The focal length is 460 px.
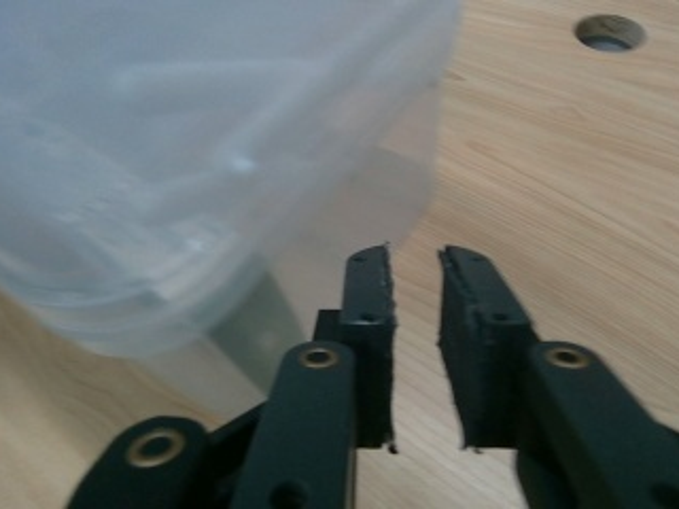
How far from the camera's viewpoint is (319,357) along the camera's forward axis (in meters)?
0.074

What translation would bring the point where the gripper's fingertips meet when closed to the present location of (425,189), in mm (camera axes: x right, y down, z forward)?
(28, -43, 129)

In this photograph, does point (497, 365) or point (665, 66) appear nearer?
point (497, 365)

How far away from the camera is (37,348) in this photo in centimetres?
23.8

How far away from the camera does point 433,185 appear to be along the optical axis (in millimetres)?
250

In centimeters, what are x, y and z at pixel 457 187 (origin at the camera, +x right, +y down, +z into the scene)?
(6.8, -3.8, 26.0)

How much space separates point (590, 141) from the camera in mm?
266

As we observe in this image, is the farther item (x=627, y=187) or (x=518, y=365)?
(x=627, y=187)

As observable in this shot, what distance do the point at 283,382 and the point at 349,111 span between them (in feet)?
0.342

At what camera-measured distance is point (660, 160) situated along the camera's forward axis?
0.250 m

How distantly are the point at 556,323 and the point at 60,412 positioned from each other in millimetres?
231

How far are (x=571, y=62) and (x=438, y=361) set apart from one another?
24.2 centimetres

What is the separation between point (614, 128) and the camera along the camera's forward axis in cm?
26.9

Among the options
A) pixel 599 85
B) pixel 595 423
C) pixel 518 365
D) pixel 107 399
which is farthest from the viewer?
pixel 599 85

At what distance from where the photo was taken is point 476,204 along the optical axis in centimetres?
25.1

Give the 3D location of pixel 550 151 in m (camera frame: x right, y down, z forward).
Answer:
(0.126, -0.061, 0.265)

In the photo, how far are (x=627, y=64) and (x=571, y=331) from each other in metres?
0.214

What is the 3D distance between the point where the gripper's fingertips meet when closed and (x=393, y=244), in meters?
0.125

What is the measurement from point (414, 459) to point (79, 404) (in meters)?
0.154

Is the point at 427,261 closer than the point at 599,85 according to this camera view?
Yes

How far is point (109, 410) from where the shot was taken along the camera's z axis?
0.703 ft

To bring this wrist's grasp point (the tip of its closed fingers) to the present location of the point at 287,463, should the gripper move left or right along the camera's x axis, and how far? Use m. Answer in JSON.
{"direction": "left", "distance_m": 0.023}

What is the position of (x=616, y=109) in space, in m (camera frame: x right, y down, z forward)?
(0.176, -0.092, 0.278)

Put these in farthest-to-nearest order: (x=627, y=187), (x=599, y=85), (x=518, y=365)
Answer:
(x=599, y=85) > (x=627, y=187) > (x=518, y=365)

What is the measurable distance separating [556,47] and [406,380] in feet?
0.885

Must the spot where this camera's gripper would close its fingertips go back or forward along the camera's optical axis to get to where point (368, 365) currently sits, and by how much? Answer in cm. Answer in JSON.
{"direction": "back", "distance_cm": 3.3}

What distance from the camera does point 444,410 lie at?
0.192 metres
